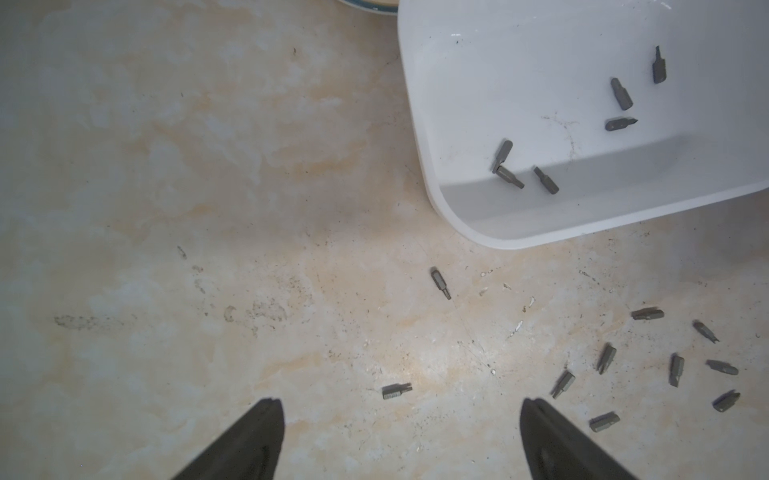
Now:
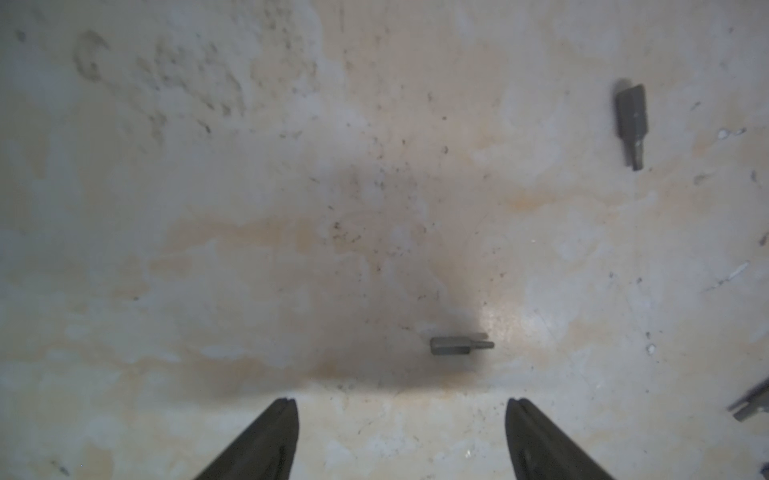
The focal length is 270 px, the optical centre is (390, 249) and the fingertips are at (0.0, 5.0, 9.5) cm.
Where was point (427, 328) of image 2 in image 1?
[380, 387]
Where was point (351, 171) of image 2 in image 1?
[331, 328]
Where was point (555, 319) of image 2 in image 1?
[439, 368]
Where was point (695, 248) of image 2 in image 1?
[493, 321]
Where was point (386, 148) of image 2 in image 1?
[344, 316]
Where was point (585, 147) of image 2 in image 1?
[425, 294]
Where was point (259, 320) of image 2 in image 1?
[303, 401]
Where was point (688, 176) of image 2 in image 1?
[476, 293]
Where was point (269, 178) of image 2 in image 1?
[299, 339]
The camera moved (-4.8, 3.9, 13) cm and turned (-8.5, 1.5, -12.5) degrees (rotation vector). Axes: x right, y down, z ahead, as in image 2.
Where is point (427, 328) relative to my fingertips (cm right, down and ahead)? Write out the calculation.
Same point in image 1: (380, 387)
Lens distortion: small
With the camera's turn undone = (380, 387) rotated by (8.5, -1.5, 12.5) degrees = (350, 335)
Parallax in x = 350 - 427 = -77 px
Pixels from centre = 350 - 390 = -40 px
Depth = (focal length × move right - pixels from centre × move ahead) / parallax = (270 × (-4.8) - (-40) × 13) / (-77) = (-1296 - (-520)) / (-77) = -776 / (-77) = 10.1 cm
Right of the camera ≈ 1.4 cm
Down from the camera ≈ 2.8 cm
From the fingertips = (right, down, depth) - fingertips = (1.4, 2.8, 10.1) - (0.0, 5.0, 9.5) = (1.4, -2.2, 0.6) cm
Between the fingers? no
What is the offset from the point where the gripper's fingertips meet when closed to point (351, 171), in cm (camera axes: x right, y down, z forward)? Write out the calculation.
Same point in image 1: (331, 328)
Lens distortion: small, but non-square pixels can throw off triangulation
Depth ≈ 8.9 cm
Right of the camera ≈ -1.3 cm
Down from the camera ≈ -2.4 cm
From the fingertips = (right, down, depth) - fingertips = (-1.3, -2.4, 8.9) - (0.0, 5.0, 9.5) = (-1.3, -7.4, -0.6) cm
Between the fingers? no
